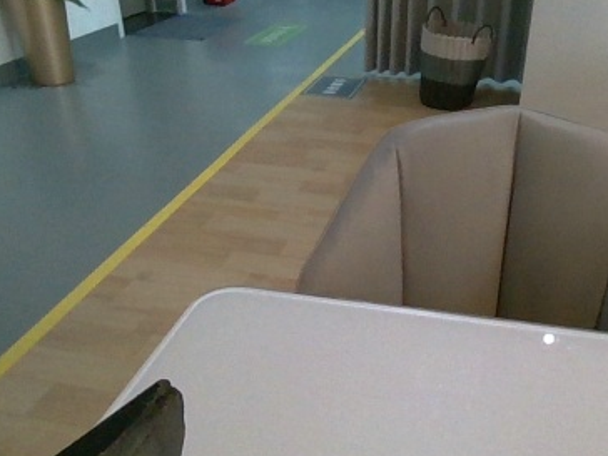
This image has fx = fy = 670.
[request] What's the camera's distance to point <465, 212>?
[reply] about 781 millimeters
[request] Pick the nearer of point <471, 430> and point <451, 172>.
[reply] point <471, 430>
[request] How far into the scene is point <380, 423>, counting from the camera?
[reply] about 581 millimeters
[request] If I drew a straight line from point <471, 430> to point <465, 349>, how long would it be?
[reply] about 120 millimeters
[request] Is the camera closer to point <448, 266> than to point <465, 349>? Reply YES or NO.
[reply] NO
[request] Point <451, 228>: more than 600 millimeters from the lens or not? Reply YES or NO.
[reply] YES
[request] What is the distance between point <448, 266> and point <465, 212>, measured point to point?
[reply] about 70 millimeters
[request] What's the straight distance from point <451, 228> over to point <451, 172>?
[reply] about 66 millimeters
